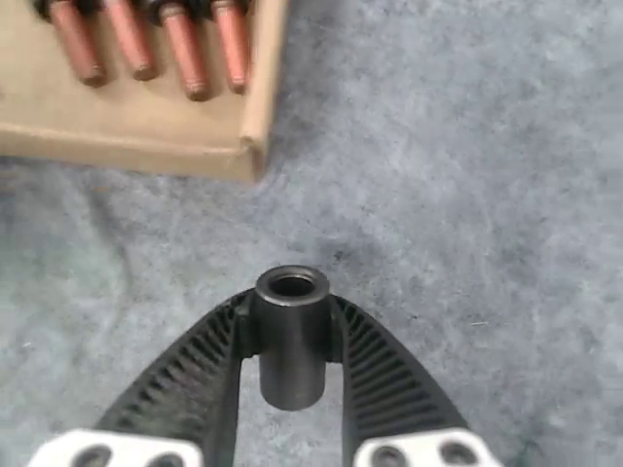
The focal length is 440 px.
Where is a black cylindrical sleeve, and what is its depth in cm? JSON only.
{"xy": [293, 344], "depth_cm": 11.3}
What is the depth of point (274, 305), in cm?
10.9
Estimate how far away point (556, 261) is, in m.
0.16
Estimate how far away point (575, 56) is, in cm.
18.1
